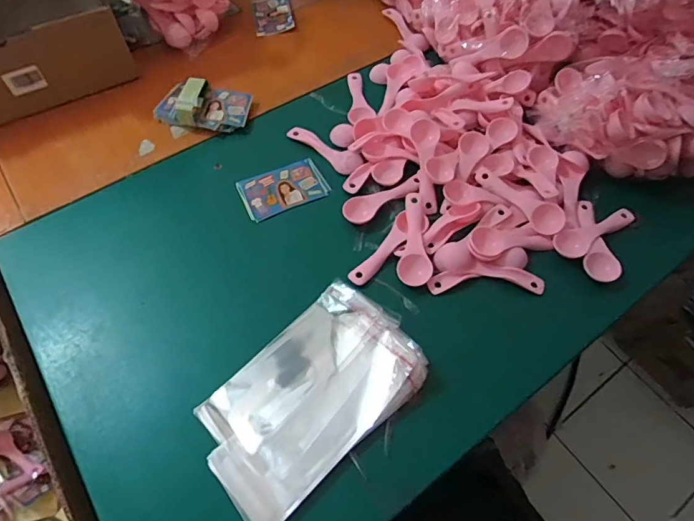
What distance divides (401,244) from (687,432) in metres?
1.036

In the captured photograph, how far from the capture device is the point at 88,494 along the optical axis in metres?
0.400

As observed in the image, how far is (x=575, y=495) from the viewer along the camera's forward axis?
1.061 meters

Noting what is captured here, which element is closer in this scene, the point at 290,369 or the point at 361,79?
the point at 290,369

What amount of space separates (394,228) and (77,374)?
13.46 inches

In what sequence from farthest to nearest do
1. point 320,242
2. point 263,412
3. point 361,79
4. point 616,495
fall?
point 616,495 > point 361,79 > point 320,242 > point 263,412

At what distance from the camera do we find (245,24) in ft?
2.455

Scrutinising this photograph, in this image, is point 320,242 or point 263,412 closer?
point 263,412

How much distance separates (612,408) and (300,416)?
3.332 feet

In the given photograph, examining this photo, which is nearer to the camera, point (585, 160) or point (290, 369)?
point (290, 369)

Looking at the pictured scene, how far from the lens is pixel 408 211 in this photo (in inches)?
20.54

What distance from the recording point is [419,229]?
51.4 centimetres

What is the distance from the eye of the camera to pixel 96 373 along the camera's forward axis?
458 millimetres

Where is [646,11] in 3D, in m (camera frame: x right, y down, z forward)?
(0.344, -0.286, 0.527)

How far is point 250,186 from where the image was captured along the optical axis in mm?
569

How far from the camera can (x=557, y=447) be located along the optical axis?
110.3cm

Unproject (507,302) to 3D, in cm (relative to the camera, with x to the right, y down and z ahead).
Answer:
(16.6, 4.3, 48.3)

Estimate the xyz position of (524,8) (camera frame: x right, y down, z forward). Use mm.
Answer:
(225, -321, 592)

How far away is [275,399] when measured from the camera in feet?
1.399

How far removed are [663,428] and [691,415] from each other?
0.248 ft

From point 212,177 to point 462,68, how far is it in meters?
0.352

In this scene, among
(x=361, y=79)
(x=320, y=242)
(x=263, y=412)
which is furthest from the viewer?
(x=361, y=79)

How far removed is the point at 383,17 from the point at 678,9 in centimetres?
41.7
